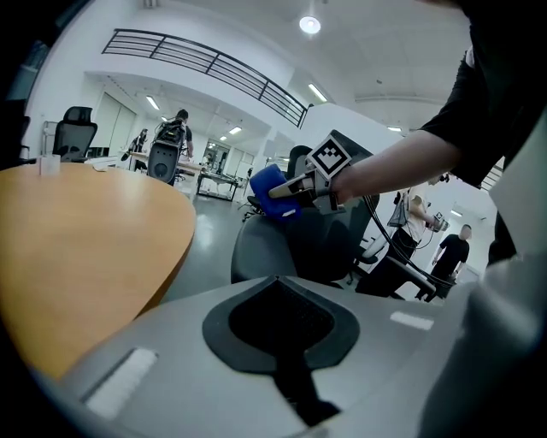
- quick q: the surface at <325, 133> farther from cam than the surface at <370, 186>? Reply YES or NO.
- YES
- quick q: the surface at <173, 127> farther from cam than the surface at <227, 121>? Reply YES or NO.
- NO
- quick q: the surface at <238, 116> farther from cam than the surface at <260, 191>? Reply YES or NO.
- YES
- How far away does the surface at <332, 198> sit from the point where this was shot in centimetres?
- approx. 27.4 centimetres
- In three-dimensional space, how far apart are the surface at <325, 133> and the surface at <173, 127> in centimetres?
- approx. 336.4 centimetres
